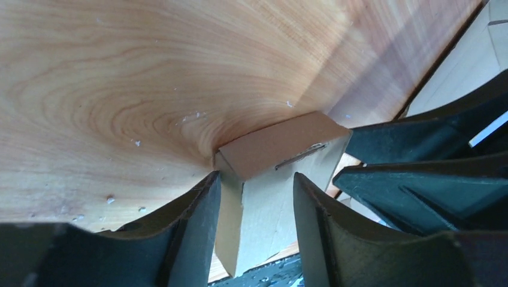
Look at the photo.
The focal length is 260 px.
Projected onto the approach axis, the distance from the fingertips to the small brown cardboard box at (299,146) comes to 1.5 cm.
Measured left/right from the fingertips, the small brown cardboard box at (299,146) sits 2.5 cm to the right.
